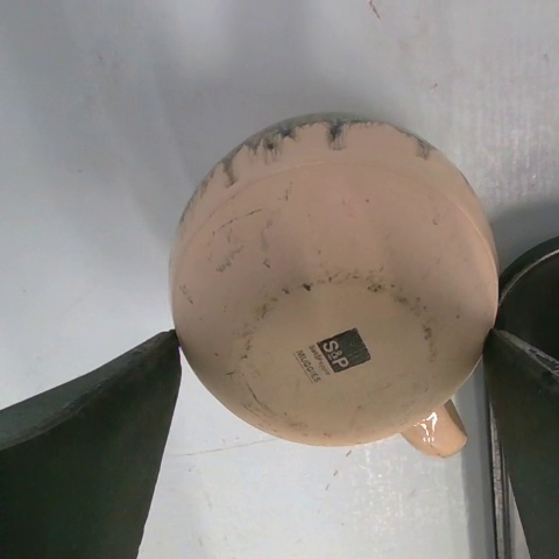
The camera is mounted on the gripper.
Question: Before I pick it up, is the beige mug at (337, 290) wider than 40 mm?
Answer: yes

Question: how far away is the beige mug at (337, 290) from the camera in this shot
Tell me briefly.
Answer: The depth is 117 mm.

